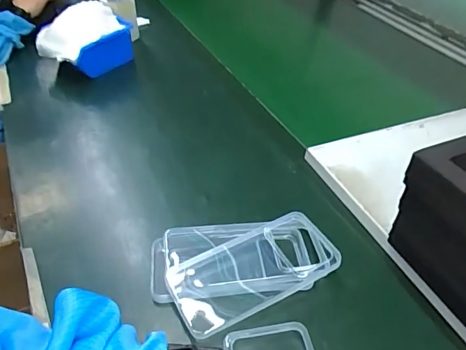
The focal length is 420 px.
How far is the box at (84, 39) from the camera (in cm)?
75.9
